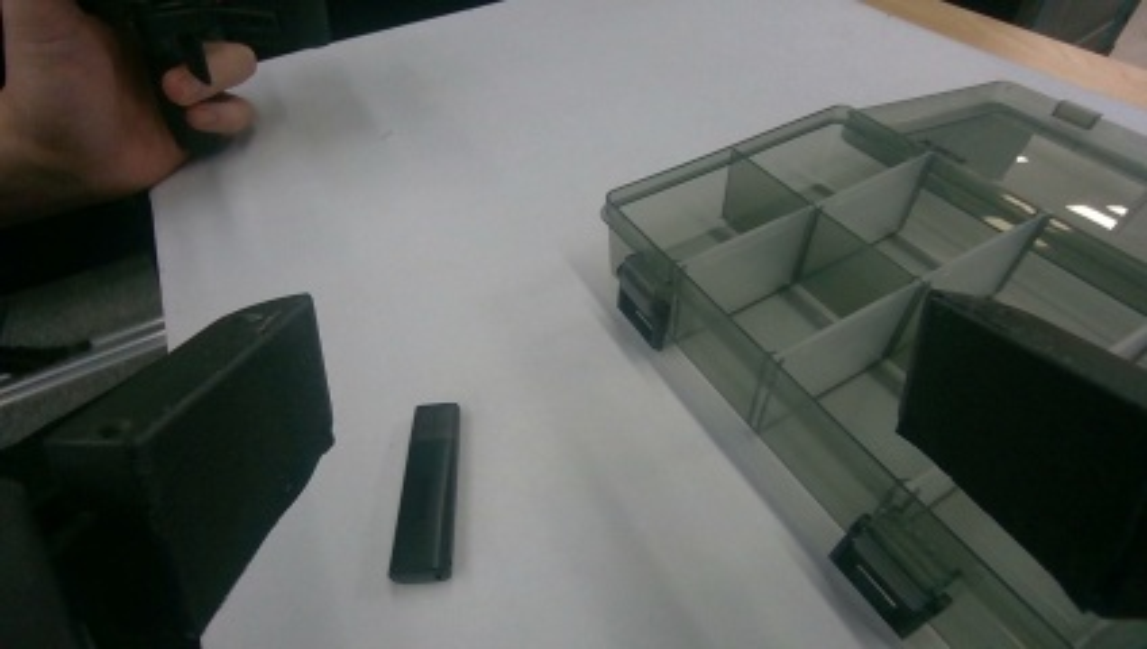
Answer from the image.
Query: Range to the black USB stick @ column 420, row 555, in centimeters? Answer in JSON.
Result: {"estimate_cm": 17.3}
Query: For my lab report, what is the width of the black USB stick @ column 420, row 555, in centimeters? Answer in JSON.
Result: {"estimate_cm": 1.6}
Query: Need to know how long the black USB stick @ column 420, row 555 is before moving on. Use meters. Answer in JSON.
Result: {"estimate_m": 0.060}
